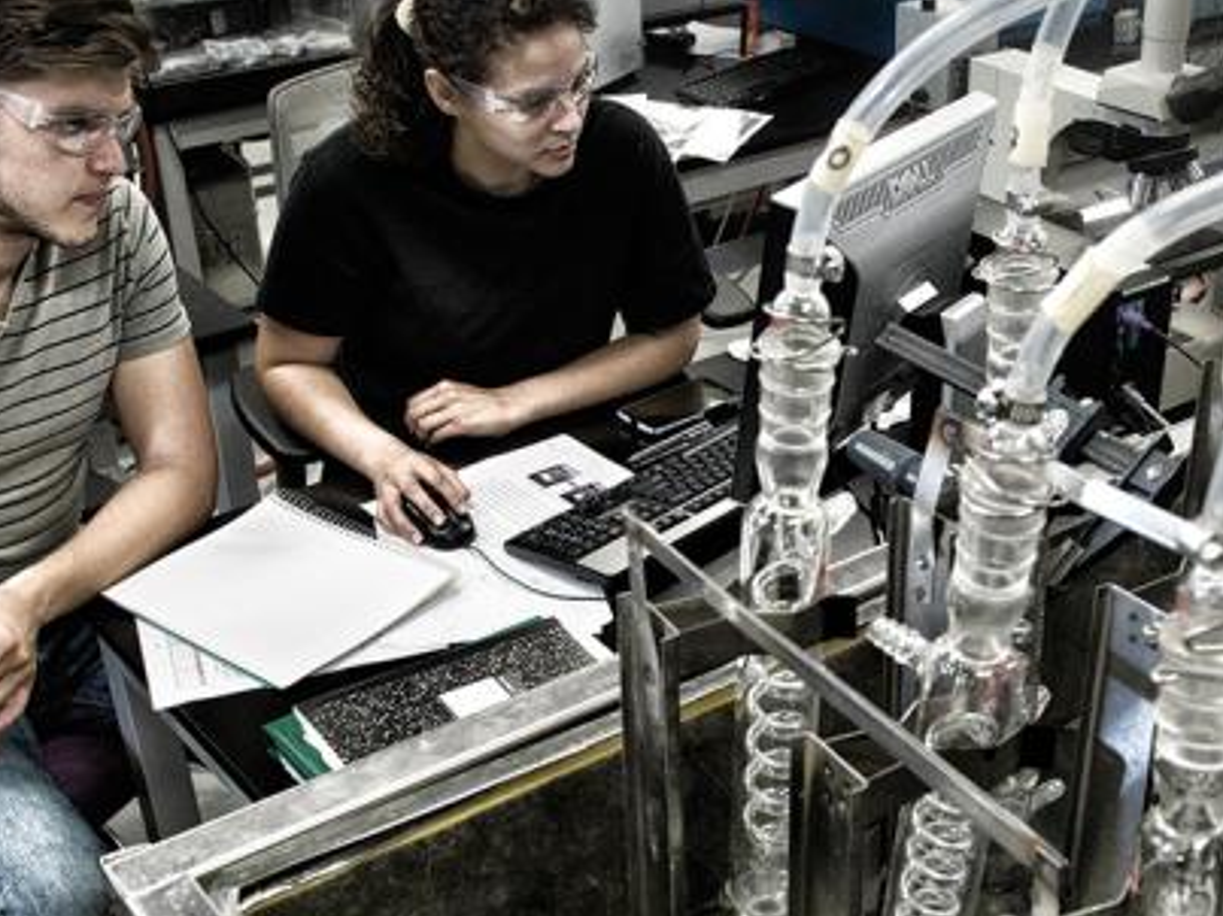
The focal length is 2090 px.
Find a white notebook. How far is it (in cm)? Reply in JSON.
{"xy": [283, 586], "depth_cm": 178.6}
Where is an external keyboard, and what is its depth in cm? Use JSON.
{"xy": [653, 498], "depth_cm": 198.6}
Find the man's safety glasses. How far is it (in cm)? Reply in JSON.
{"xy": [68, 122], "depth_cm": 174.8}
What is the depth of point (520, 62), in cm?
202.6
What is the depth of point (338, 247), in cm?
221.6
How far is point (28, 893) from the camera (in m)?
1.770
